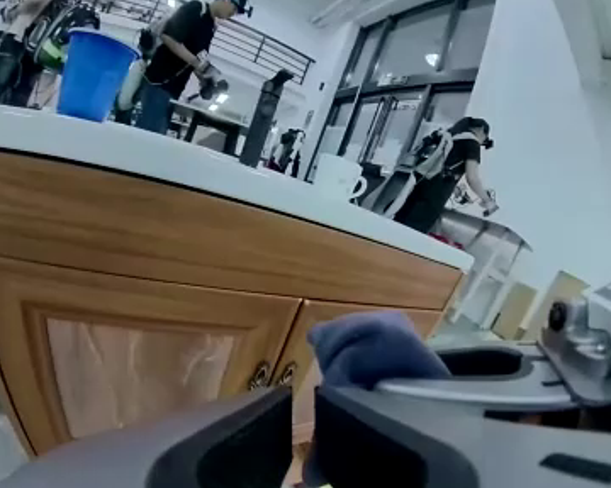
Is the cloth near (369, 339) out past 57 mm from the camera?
yes
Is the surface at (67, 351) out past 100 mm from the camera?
yes
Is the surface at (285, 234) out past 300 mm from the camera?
no
